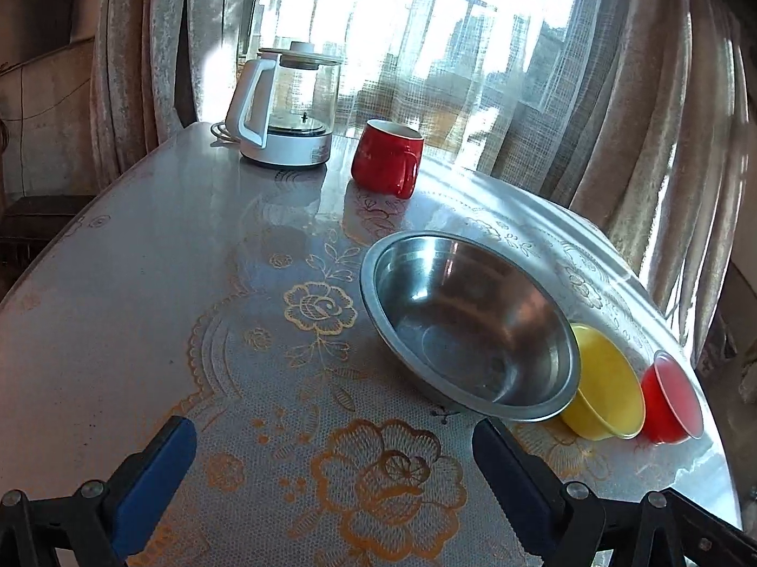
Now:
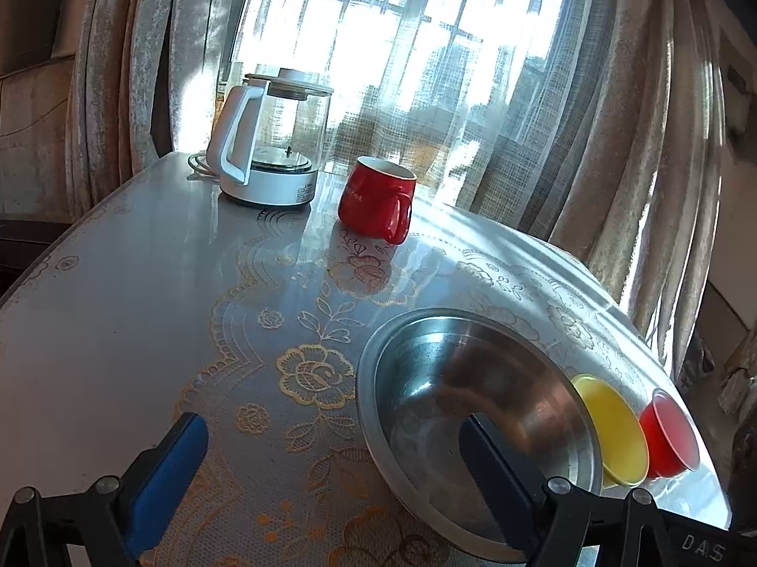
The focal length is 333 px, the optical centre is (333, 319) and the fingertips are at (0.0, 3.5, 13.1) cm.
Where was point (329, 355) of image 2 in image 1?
[331, 291]
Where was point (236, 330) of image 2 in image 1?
[249, 269]
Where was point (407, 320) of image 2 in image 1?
[402, 238]
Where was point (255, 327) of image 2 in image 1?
[266, 267]
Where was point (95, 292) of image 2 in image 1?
[124, 243]
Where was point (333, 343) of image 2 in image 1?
[336, 281]
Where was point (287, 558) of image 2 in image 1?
[276, 459]
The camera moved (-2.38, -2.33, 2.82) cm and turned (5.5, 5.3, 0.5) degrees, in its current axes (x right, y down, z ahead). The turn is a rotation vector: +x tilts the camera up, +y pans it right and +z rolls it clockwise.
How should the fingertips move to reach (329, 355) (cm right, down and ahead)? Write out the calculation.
Match in image 1: (331, 291)
Lens distortion: small
Corrected for the turn = (331, 291) rotated by (-5.5, -5.3, -0.5) degrees = (300, 323)
Disparity in y = 323 - 355 = -32 px
Pixels from centre = 323 - 319 = 4 px
Depth = (focal length · move down - pixels from centre · move ahead) / disparity = (333 · (-2.33) - 4 · 2.82) / (-32) = (-775.89 - 11.28) / (-32) = -787.17 / (-32) = 24.6 cm
Right of the camera = (x - centre x) · depth / focal length = (329 - 333) · 24.6 / 333 = -0.3 cm
Down from the camera = (y - centre y) · depth / focal length = (355 - 319) · 24.6 / 333 = 2.7 cm
Offset = (right, down, depth) - fingertips = (-0.3, 2.7, 24.6) - (0.0, 3.5, 13.1) = (-0.3, -0.8, 11.5) cm
If I closed now, would that point be between the fingertips? no
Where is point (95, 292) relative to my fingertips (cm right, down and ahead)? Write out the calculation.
Match in image 1: (124, 243)
Lens distortion: too large to triangulate
Depth ≈ 22.5 cm
Right of the camera ≈ -19.8 cm
Down from the camera ≈ -2.3 cm
Offset = (right, down, depth) - fingertips = (-19.8, -2.3, 22.5) - (0.0, 3.5, 13.1) = (-19.8, -5.8, 9.4) cm
If I closed now, would that point be between the fingertips? no
